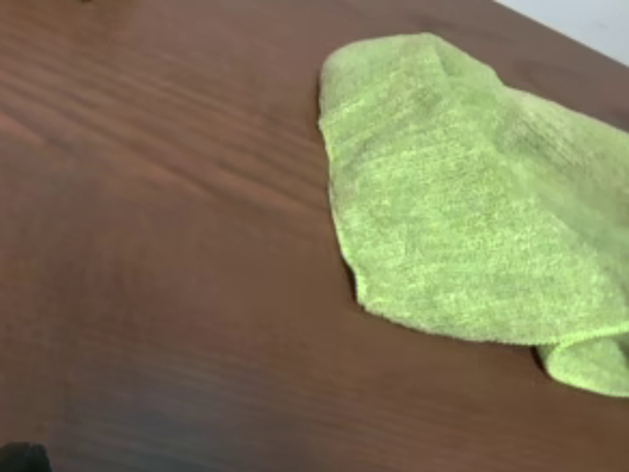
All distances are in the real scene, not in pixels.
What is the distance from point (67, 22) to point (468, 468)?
277 millimetres

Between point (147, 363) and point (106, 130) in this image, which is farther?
point (106, 130)

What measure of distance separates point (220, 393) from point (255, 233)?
0.265 ft

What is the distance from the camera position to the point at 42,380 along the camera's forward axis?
0.233 meters

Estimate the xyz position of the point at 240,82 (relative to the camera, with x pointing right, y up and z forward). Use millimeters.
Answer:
(-39, 82, 376)

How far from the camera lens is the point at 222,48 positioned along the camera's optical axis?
38.8 centimetres

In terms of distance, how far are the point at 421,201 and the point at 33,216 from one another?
0.166m

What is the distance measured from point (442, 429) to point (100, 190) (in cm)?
17.2

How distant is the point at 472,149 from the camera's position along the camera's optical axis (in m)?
0.337

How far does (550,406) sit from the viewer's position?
12.73 inches

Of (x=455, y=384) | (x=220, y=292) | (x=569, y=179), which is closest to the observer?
(x=220, y=292)

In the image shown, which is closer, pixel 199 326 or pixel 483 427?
pixel 199 326

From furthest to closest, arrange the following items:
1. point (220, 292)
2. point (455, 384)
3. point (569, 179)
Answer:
point (569, 179) > point (455, 384) > point (220, 292)

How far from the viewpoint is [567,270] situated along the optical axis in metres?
0.324

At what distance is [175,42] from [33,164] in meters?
0.122

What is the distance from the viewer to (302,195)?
0.341 metres

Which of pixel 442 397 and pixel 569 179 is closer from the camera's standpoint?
pixel 442 397

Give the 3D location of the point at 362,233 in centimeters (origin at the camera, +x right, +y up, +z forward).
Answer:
(2.3, 0.1, 32.6)

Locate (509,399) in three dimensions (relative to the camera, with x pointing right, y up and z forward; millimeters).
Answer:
(89, -75, 315)

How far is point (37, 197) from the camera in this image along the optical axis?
277mm

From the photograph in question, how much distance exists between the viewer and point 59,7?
351mm

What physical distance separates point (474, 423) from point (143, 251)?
0.511ft

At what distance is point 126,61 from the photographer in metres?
0.347
